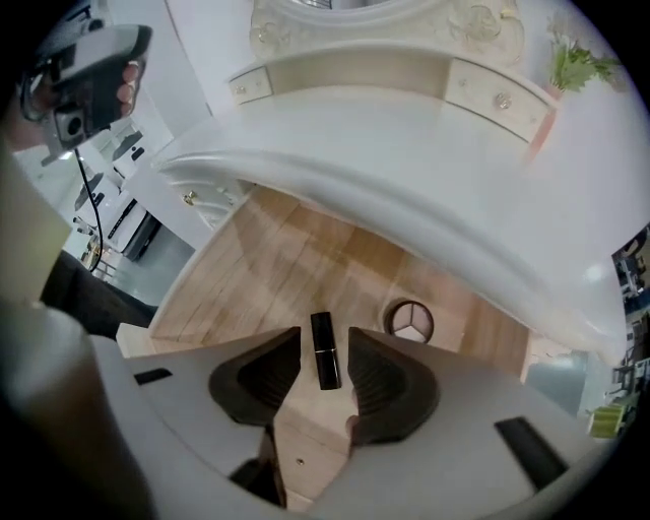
What's the range from the camera to the surface at (238, 352) (inches)? Tell me briefly. Somewhere near 2.1 inches.
Need to know the nearer one: the surface at (285, 362) or the surface at (259, 169). Tell me briefly. The surface at (285, 362) is closest.
Pick the farther one: the surface at (371, 341) or the surface at (206, 362). Tell me briefly. That's the surface at (371, 341).
Depth estimate for the surface at (363, 377), please. [inches] Tell me briefly. Depth: 3.1 inches.
Does the gap between the lens and the surface at (380, 376) exceed 2 inches? yes
